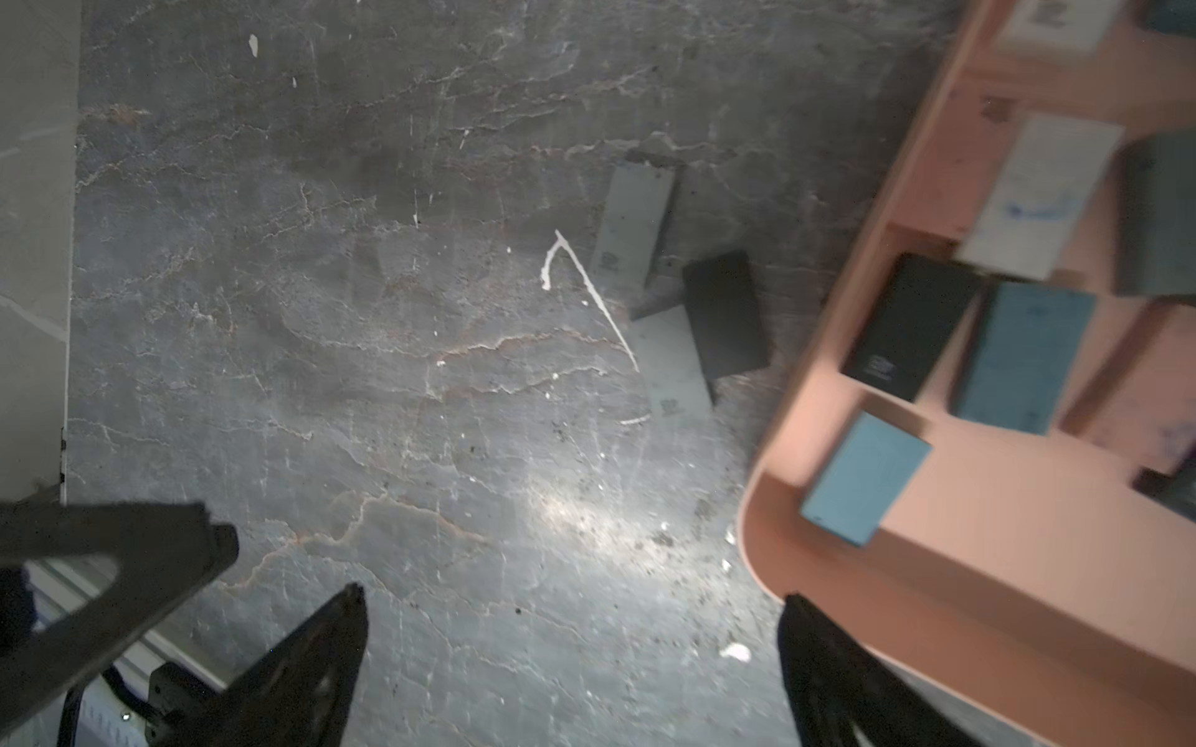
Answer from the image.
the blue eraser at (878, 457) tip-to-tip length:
0.045m
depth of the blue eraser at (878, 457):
0.158m
